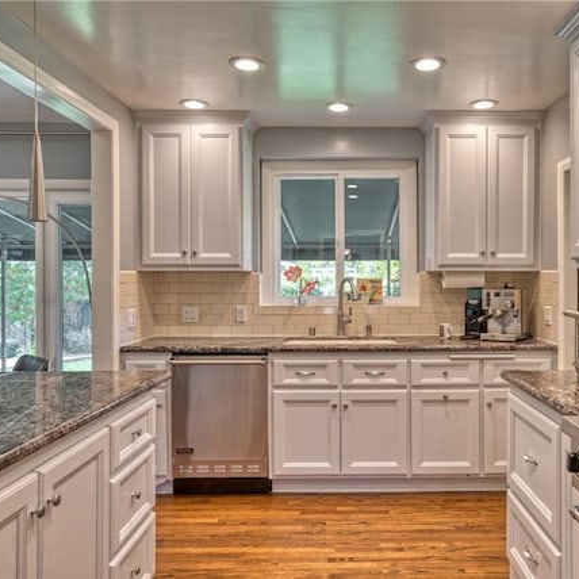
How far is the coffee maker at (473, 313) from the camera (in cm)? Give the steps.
Edge pixels: (474, 287), (474, 338)
Physical span ~ 34.1 cm
Span in the image = 338 - 287 = 51 px
Focal length ~ 550 px
Depth = focal length * physical span / span in the image = 550 * 34.1 / 51 = 367.7 cm
